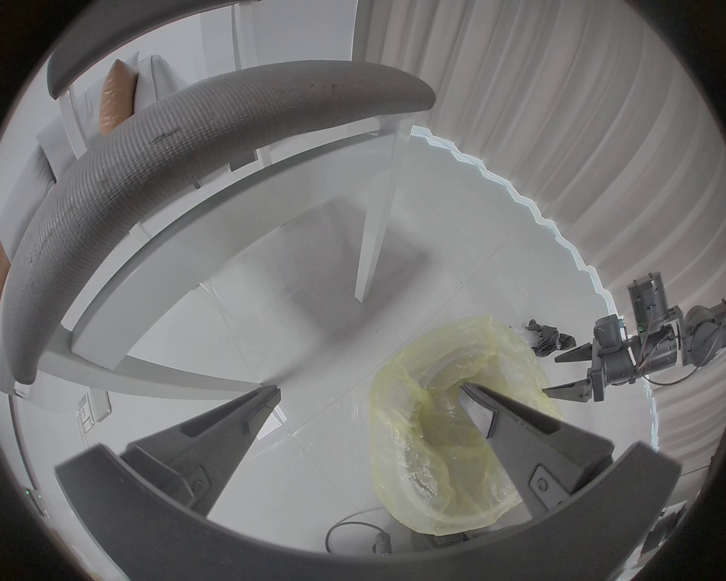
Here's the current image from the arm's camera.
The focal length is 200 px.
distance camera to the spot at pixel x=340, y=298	0.499 m
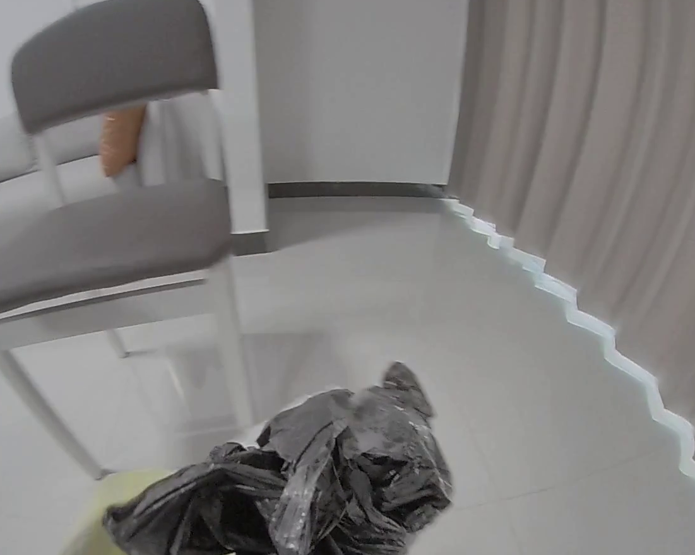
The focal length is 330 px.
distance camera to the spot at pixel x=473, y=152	1.784 m
